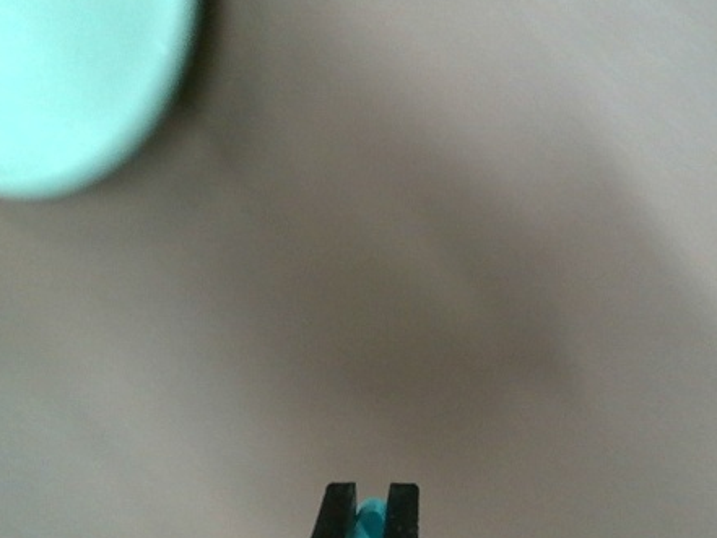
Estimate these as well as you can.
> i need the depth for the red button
no red button visible
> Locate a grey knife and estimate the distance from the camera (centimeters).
not found
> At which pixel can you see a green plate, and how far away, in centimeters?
65,98, 29.6 cm
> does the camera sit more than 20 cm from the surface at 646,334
yep
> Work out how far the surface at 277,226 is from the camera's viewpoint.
about 28.3 cm
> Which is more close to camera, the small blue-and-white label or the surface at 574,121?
can't see any small blue-and-white label
